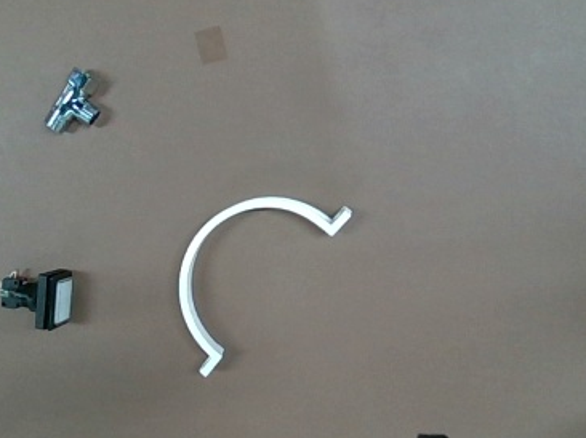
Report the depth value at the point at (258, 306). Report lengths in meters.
That's 0.569 meters.
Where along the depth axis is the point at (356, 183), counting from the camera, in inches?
The camera is 22.0 inches from the point at (356, 183).
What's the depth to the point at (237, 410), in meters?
About 0.579 meters.
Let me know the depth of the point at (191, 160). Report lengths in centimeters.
It's roughly 55.5 centimeters from the lens.
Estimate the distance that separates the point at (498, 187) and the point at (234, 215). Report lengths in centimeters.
Approximately 23.8 centimeters.
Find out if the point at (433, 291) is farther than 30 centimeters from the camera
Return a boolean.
True
